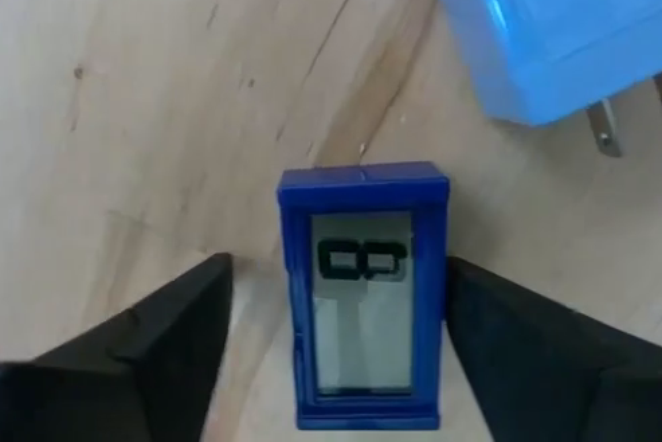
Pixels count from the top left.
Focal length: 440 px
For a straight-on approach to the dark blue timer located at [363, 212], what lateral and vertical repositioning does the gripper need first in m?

Shift 0.004 m to the right and 0.023 m up.

